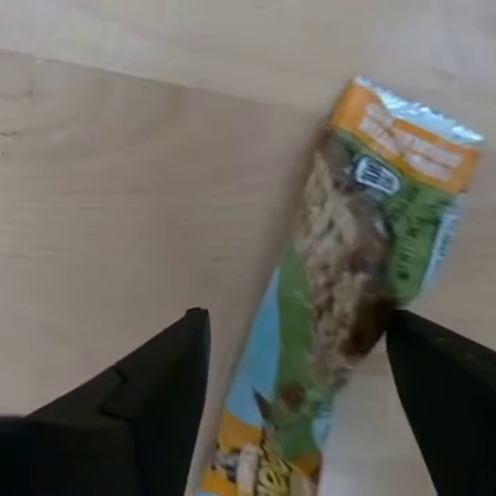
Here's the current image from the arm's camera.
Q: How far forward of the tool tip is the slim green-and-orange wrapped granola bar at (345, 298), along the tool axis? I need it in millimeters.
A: 7 millimeters
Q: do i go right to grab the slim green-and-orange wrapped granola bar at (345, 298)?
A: yep
